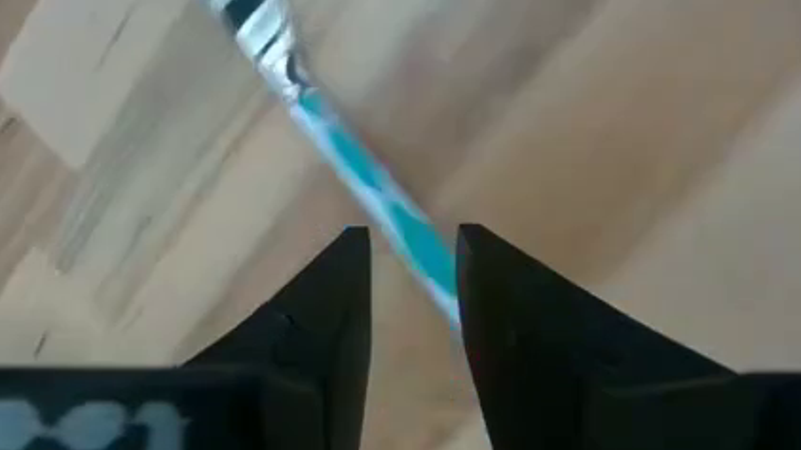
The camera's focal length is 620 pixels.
Move the end effector until it points at the knife at 274,65 — how far in each direction, sideways and vertical, in m? left by 0.035 m / up by 0.018 m
How far does the TCP still need to travel forward to reach the level of the knife at 274,65, in m? 0.073 m
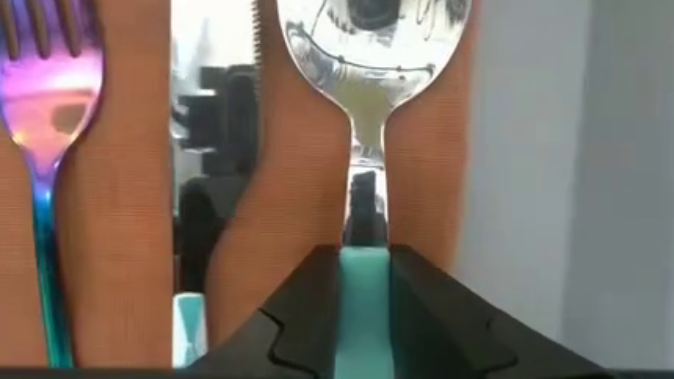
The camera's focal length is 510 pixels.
Move the end effector until it points at the knife at 207,79 — how far in each direction, sideways and vertical, in m? left by 0.032 m / up by 0.038 m
How far does the TCP still need to travel forward to reach the level of the spoon at 375,0, in m? 0.014 m
